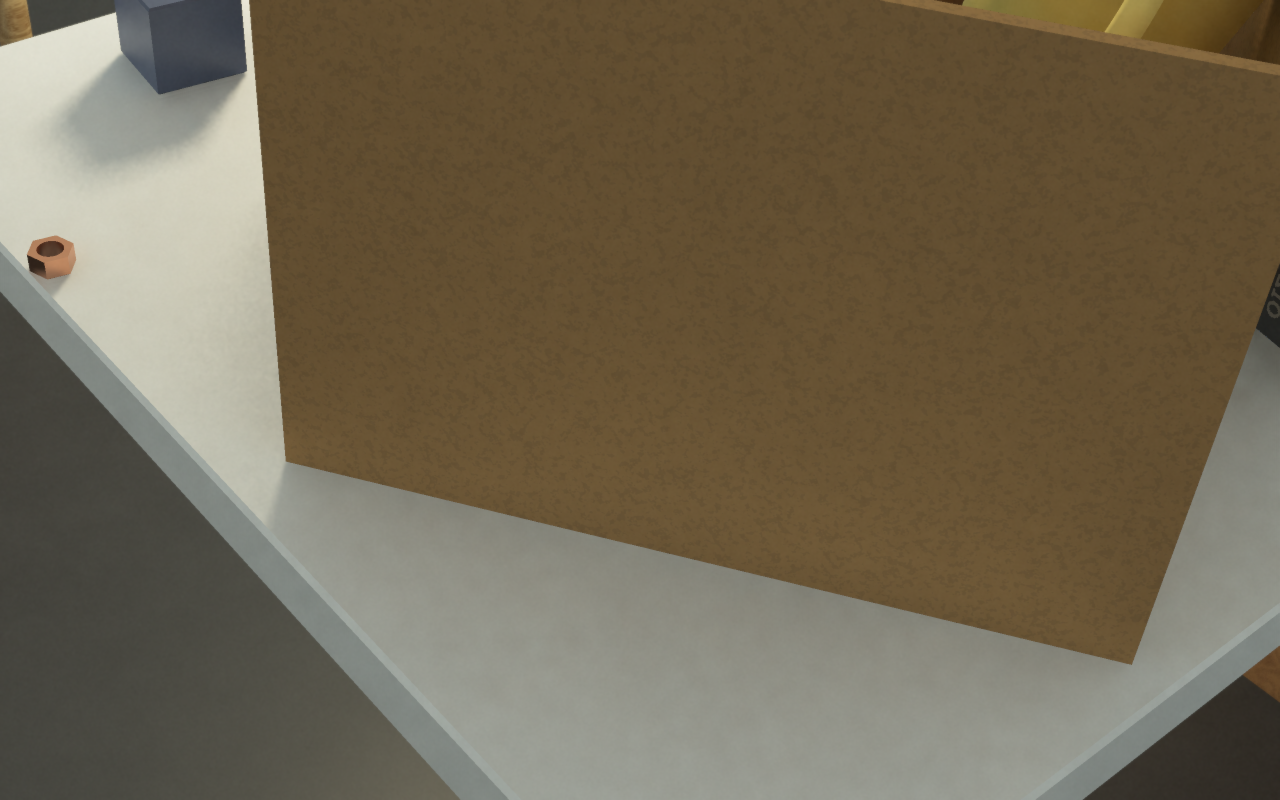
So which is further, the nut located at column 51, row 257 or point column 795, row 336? The nut located at column 51, row 257.
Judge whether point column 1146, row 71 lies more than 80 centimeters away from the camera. No.
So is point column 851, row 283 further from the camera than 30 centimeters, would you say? Yes.
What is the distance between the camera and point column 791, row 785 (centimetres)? Around 55.6 centimeters.
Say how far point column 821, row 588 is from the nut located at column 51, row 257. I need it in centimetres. Around 33.1 centimeters.
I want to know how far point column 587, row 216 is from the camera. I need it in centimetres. Around 54.7 centimeters.
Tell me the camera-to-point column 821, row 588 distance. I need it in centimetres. Around 61.8 centimeters.
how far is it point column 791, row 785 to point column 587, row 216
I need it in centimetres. Around 18.4 centimeters.
